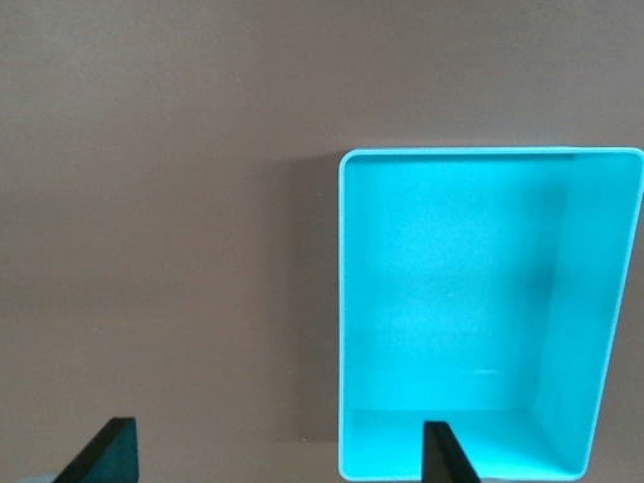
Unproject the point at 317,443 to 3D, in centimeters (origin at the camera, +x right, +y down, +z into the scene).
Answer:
(-0.5, 24.2, 57.4)

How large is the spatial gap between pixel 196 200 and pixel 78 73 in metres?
0.163

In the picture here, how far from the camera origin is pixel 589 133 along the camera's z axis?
478 millimetres

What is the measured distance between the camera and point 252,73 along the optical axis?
465mm

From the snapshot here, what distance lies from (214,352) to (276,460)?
160mm

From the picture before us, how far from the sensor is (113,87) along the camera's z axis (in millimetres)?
468

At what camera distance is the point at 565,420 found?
496mm

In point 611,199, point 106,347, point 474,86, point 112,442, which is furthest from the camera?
point 106,347

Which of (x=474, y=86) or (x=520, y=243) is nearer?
(x=474, y=86)

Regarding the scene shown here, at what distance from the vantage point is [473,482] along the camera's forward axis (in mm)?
114

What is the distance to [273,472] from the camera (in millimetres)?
586

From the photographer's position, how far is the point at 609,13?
44.9 cm

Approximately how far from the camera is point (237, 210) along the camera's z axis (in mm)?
500

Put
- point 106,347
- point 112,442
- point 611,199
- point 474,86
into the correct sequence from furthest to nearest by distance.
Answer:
point 106,347 → point 474,86 → point 611,199 → point 112,442

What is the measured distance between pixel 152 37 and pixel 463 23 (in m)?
0.289

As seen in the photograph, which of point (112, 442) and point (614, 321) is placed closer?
point (112, 442)

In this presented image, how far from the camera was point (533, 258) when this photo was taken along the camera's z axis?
20.12 inches

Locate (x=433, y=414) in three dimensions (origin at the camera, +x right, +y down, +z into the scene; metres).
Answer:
(0.128, 0.199, 0.555)

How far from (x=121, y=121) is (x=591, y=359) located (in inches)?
19.82

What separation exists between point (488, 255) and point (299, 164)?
0.218 metres

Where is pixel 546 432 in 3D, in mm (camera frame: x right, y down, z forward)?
(246, 209, 527)

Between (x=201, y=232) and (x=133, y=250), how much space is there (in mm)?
77
